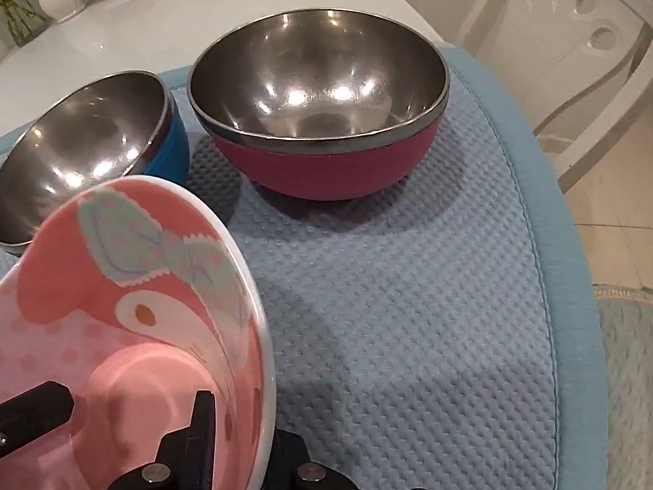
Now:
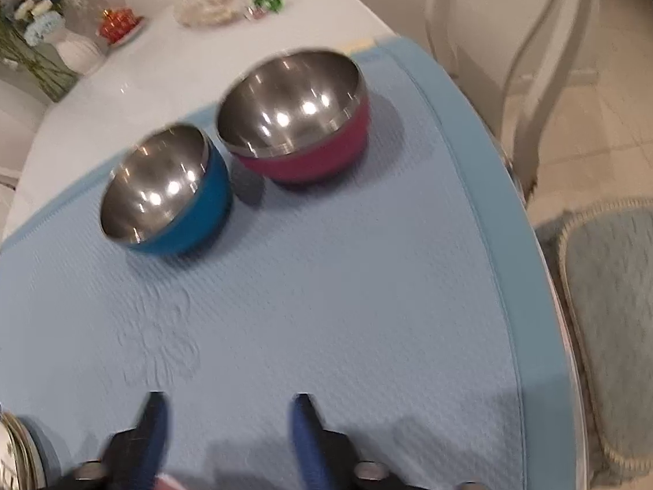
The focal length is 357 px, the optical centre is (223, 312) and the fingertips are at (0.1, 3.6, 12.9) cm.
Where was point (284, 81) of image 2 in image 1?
[317, 43]
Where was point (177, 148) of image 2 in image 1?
[121, 111]
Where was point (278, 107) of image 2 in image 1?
[293, 78]
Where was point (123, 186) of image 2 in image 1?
[31, 155]
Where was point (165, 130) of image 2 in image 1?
[110, 79]
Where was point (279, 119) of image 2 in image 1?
[290, 96]
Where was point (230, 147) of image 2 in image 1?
[203, 117]
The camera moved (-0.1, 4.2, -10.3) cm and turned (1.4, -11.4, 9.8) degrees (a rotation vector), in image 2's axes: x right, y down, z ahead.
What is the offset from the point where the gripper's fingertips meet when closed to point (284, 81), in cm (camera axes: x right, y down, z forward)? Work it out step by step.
Match in image 1: (317, 43)
Lens distortion: too large to triangulate
Depth by eye ≈ 25.3 cm
Right of the camera ≈ 5.2 cm
Down from the camera ≈ -19.5 cm
From the fingertips = (right, down, depth) − fingertips = (5.2, -19.5, 25.3) − (0.1, 3.6, 12.9) = (5.1, -23.1, 12.4) cm
Between the fingers? no
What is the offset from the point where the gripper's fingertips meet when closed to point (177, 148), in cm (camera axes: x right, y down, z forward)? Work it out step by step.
Match in image 1: (121, 111)
Lens distortion: too large to triangulate
Depth by eye ≈ 29.7 cm
Right of the camera ≈ -4.1 cm
Down from the camera ≈ -14.8 cm
From the fingertips = (right, down, depth) − fingertips = (-4.1, -14.8, 29.7) − (0.1, 3.6, 12.9) = (-4.2, -18.4, 16.8) cm
Between the fingers? no
